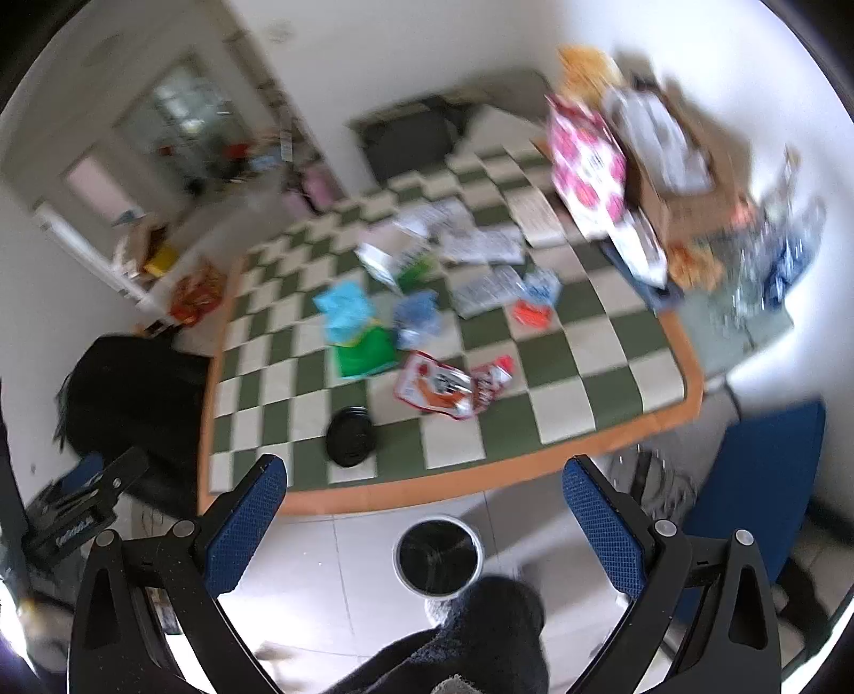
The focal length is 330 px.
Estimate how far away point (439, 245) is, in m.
0.59
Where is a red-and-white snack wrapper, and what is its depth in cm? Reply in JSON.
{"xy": [443, 390], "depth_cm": 45.5}
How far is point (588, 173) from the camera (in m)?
0.40
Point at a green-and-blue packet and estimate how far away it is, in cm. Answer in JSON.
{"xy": [358, 331], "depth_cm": 50.1}
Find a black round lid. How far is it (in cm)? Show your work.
Location: (351, 436)
Endpoints: (350, 406), (350, 467)
Size in pixels = 467 − 406 = 61 px
Physical size ≈ 9.1 cm
Distance from the camera = focal length × physical size ÷ size in pixels = 330 × 9.1 ÷ 61 = 49.2 cm
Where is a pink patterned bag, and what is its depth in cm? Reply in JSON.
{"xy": [587, 160], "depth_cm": 38.9}
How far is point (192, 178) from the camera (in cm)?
344.3
